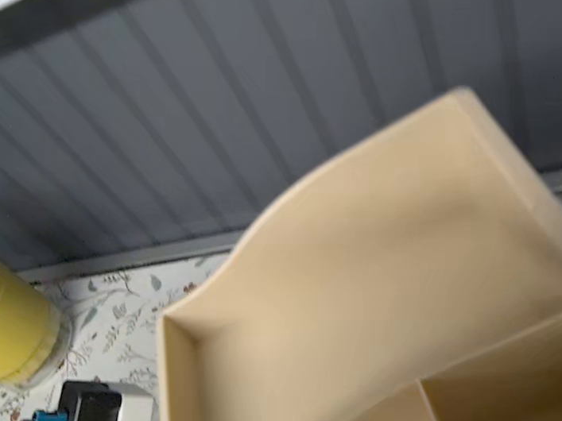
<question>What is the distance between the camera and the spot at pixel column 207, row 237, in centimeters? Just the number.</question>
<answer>64.1</answer>
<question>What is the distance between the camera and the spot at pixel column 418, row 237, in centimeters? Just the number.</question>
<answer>24.1</answer>
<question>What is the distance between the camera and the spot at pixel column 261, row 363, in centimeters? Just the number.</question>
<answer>25.3</answer>
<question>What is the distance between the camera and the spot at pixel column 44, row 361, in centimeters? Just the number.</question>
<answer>59.6</answer>
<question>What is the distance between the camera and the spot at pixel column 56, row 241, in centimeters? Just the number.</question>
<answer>73.3</answer>
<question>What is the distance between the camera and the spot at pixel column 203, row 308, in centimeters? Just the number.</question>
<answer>26.6</answer>
